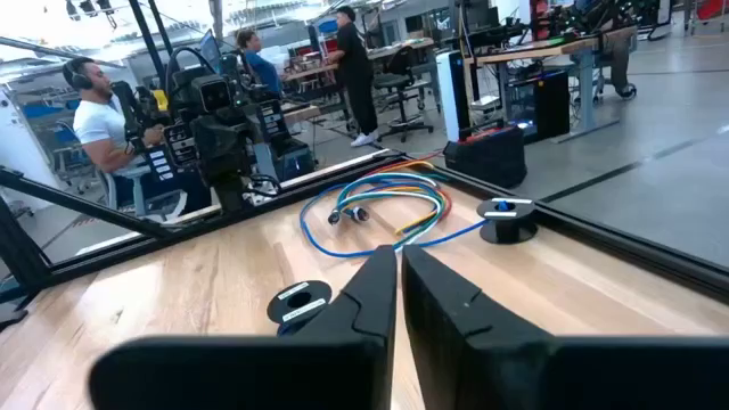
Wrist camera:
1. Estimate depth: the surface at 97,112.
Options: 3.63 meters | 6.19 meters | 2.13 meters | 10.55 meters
2.13 meters
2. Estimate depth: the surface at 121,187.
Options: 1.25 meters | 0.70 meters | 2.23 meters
2.23 meters
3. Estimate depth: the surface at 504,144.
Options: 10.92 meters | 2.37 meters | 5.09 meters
2.37 meters
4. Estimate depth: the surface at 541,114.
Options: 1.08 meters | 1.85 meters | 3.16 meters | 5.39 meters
3.16 meters
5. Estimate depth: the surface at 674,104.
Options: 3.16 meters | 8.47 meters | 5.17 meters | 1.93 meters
3.16 meters
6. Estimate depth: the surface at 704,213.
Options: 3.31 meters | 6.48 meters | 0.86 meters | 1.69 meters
1.69 meters
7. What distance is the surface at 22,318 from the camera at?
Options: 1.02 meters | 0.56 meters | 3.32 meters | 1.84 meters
0.56 meters
